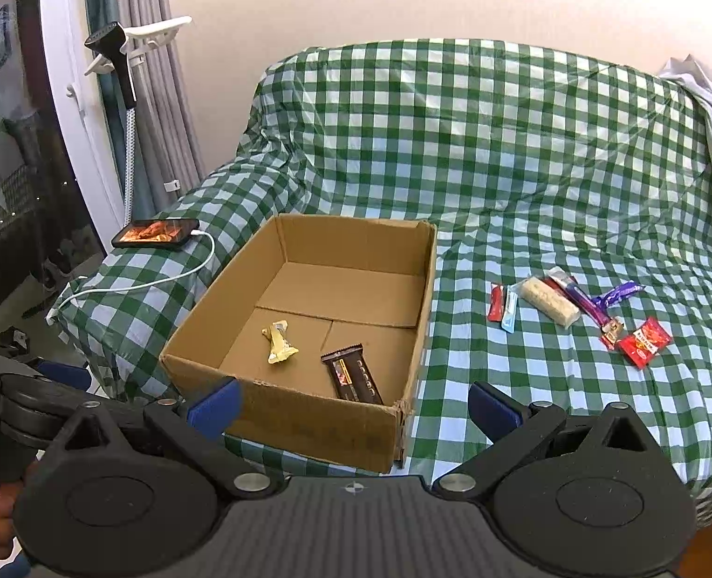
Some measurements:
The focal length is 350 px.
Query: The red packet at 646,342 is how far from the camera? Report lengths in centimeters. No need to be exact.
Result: Approximately 43 cm.
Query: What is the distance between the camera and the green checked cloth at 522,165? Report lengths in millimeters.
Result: Roughly 700 mm from the viewpoint.
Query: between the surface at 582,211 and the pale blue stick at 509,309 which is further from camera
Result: The surface at 582,211 is the farther one.
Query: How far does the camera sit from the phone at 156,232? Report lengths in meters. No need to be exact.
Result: Roughly 0.50 m from the viewpoint.
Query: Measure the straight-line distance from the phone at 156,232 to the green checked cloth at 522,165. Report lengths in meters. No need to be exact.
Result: I'd say 0.76 m.
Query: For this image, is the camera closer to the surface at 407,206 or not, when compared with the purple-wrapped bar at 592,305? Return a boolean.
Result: False
